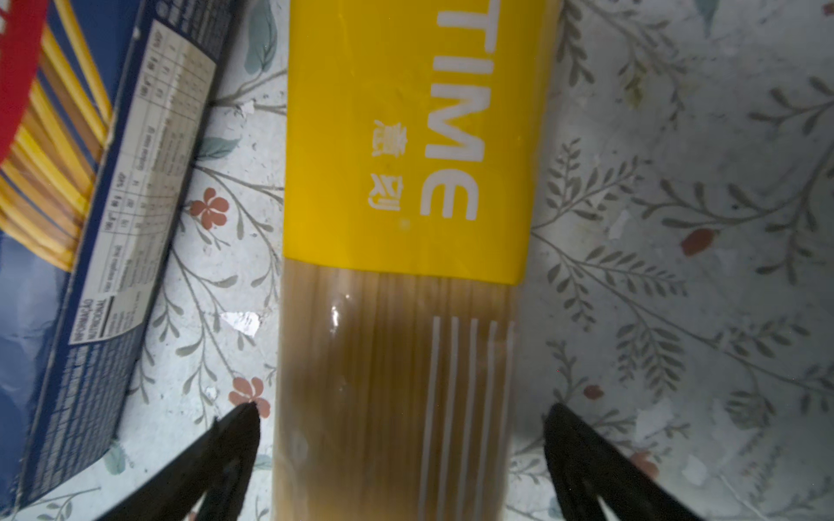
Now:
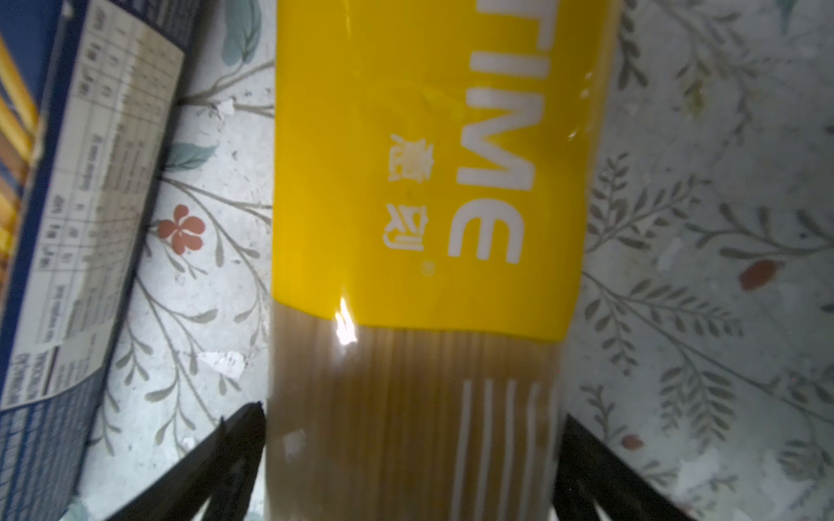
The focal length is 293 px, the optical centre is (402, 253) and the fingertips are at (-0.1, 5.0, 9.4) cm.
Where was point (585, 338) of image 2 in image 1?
[549, 298]
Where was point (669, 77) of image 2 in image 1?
[612, 75]
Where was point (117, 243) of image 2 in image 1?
[160, 216]
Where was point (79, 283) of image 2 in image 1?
[132, 245]
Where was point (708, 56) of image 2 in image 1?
[644, 56]
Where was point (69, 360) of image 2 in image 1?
[120, 310]
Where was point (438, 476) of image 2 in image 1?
[415, 396]
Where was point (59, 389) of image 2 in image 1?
[111, 334]
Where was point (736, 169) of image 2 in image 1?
[673, 151]
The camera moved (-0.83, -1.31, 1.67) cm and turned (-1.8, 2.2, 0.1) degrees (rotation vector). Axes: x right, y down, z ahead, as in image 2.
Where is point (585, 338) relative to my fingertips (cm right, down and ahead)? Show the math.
Same point in image 1: (549, 298)
Lens distortion: small
With the camera's turn undone = (549, 298) rotated by (1.8, -2.2, -0.1) degrees = (535, 288)
Shift in x = 535 - 585 = -50 px
Pixels from centre = 535 - 402 = 133 px
Depth = (focal length × move right - pixels from centre × move ahead) / shift = (293 × (-0.83) - 133 × 1.67) / (-50) = (-243.19 - 222.11) / (-50) = -465.3 / (-50) = 9.3 cm
Right of the camera ≈ 5.9 cm
Down from the camera ≈ 2.5 cm
Offset = (right, down, depth) - fingertips = (5.9, 2.5, 9.3) - (-0.1, 5.0, 9.4) = (6.0, -2.5, -0.1) cm
Between the fingers? no
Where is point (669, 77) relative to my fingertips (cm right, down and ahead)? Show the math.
Same point in image 1: (612, 75)
Lens distortion: small
With the camera's turn undone = (612, 75) rotated by (1.8, -2.2, -0.1) degrees = (599, 67)
Shift in x = 599 - 669 = -70 px
Pixels from centre = 599 - 402 = 197 px
Depth = (focal length × move right - pixels from centre × move ahead) / shift = (293 × (-0.83) - 197 × 1.67) / (-70) = (-243.19 - 328.99) / (-70) = -572.18 / (-70) = 8.2 cm
Right of the camera ≈ 7.5 cm
Down from the camera ≈ -4.6 cm
Offset = (right, down, depth) - fingertips = (7.5, -4.6, 8.2) - (-0.1, 5.0, 9.4) = (7.6, -9.6, -1.2) cm
Between the fingers? no
